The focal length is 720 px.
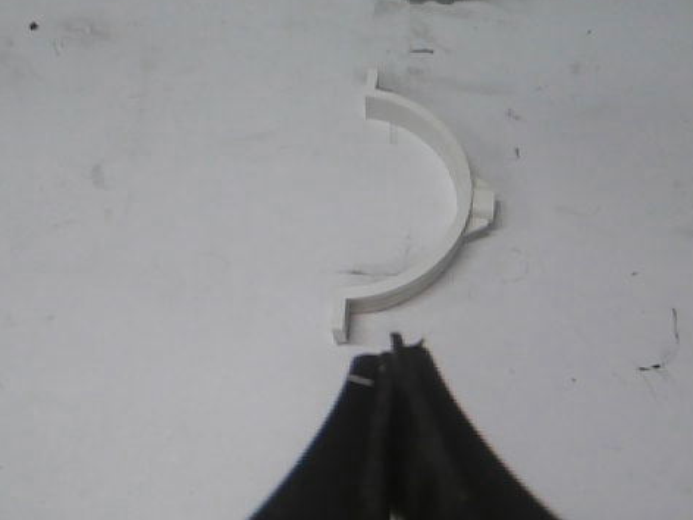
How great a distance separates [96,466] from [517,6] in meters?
0.336

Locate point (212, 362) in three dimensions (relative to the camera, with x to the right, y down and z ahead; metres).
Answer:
(-0.062, 0.047, 0.344)

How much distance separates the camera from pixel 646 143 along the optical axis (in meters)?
0.380

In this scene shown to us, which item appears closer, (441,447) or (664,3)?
(441,447)

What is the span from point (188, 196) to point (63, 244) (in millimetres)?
65

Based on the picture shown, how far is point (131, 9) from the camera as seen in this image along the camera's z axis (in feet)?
1.440

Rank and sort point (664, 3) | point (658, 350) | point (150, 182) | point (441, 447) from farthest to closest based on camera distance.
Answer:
point (664, 3) → point (150, 182) → point (658, 350) → point (441, 447)

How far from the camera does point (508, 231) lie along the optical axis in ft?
1.192

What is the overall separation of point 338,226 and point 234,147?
0.076 m

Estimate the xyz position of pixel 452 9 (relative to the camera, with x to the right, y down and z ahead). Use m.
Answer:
(0.064, -0.152, 0.427)

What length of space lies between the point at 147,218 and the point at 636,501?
0.264 meters

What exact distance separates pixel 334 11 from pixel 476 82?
10.0 centimetres

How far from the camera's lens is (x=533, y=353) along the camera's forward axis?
336mm

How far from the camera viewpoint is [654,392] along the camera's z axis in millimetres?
325

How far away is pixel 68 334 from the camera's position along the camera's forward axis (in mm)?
353

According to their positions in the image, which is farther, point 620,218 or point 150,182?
point 150,182

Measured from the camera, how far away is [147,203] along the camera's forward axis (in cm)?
38.1

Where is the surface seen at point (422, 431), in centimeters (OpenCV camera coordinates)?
(0.9, 2.0, 8.8)

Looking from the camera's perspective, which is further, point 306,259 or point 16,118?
point 16,118

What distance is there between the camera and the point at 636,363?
33.1 centimetres

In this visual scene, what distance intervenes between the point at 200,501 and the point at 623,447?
18.2 centimetres

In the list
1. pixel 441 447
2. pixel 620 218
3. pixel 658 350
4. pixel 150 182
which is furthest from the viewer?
pixel 150 182

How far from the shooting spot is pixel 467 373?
33.4 cm
